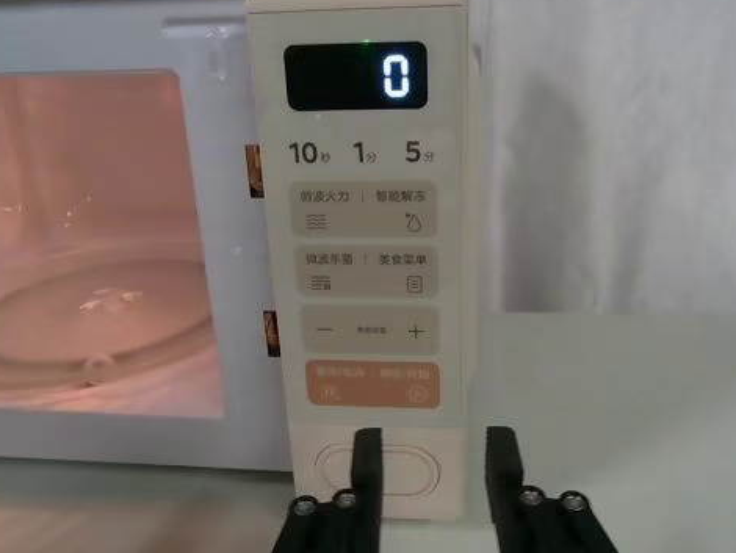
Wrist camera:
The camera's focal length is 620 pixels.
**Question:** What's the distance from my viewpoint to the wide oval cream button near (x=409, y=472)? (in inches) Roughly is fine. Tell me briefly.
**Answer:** The depth of the wide oval cream button near (x=409, y=472) is 11in.

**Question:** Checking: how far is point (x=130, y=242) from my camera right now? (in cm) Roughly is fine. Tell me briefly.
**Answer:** From where the picture was taken, point (x=130, y=242) is about 57cm away.

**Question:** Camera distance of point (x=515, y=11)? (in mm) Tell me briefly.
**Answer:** The estimated depth of point (x=515, y=11) from the camera is 522mm.

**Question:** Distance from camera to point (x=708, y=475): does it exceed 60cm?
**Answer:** No

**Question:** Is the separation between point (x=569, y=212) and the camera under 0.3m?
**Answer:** No

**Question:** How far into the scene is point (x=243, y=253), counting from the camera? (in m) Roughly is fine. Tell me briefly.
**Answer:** From the viewpoint of this photo, point (x=243, y=253) is 0.26m away.

